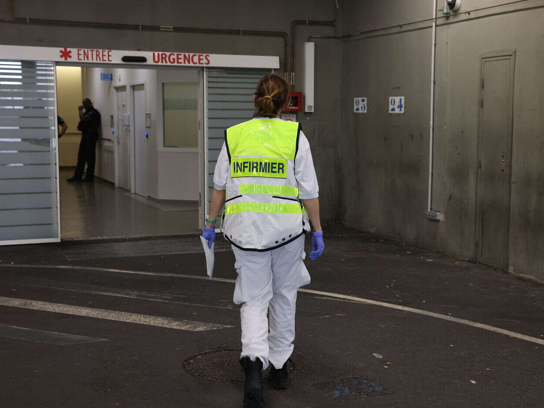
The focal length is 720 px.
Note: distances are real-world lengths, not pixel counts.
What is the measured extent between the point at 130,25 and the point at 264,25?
204 centimetres

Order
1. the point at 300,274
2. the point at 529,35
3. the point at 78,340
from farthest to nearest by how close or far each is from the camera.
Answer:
the point at 529,35 > the point at 78,340 > the point at 300,274

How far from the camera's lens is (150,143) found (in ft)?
47.4

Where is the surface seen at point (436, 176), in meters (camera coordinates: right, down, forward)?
(2.15, -0.36, 9.33)

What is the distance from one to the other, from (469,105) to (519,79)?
915 mm

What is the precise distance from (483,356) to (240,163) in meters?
2.36

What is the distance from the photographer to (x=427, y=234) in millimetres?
9554

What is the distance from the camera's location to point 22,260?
867cm

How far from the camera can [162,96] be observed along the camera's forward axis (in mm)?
13799

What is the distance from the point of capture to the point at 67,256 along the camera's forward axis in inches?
351

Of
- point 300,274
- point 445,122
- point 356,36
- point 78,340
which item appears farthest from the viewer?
point 356,36

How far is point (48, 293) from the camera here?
22.8 ft

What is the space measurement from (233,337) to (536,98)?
14.0 feet

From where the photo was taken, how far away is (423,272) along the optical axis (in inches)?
320

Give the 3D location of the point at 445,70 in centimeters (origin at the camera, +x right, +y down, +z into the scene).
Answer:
(220, -169, 901)

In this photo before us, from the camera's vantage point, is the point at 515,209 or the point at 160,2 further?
the point at 160,2

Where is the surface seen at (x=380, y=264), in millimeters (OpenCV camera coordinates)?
(1296, 719, 8548)

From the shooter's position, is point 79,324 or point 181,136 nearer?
point 79,324

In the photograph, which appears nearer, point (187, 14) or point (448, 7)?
point (448, 7)

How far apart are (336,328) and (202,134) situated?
5588 millimetres

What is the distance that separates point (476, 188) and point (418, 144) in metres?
1.33

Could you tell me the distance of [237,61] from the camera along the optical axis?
10.7m

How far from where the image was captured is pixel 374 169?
10701mm
